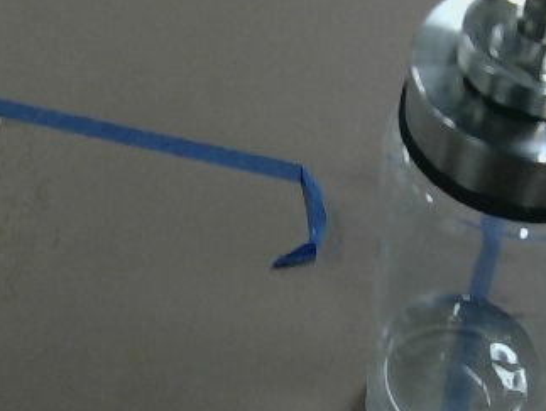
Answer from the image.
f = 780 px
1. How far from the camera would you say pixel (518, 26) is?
approximately 0.144 metres
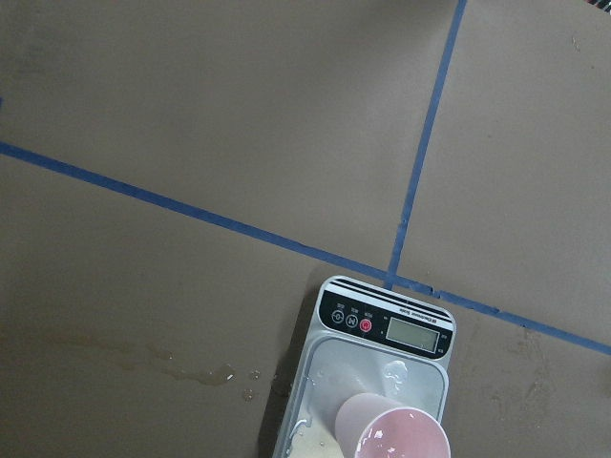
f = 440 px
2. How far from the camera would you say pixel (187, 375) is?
approximately 0.408 metres
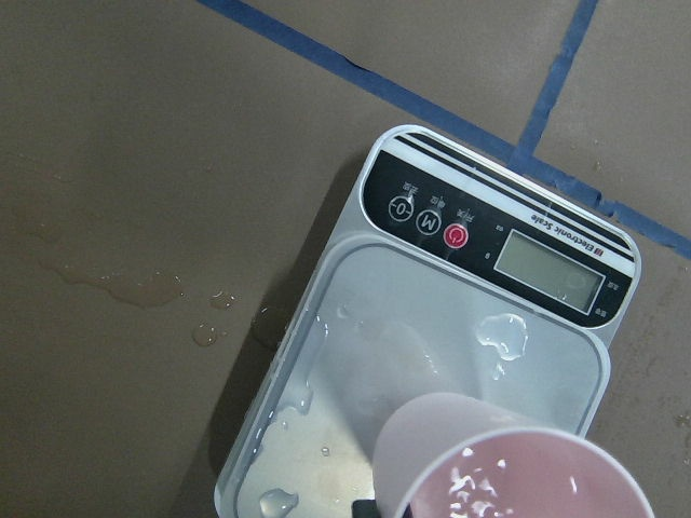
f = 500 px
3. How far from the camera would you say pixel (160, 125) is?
approximately 0.234 metres
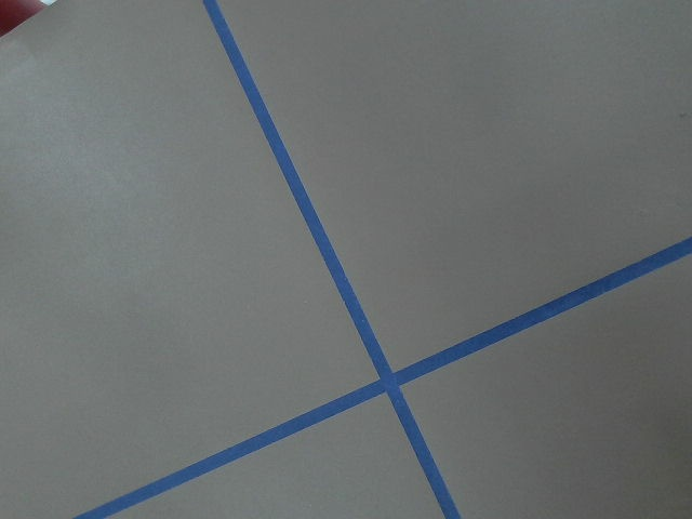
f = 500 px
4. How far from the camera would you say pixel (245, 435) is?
approximately 0.383 metres
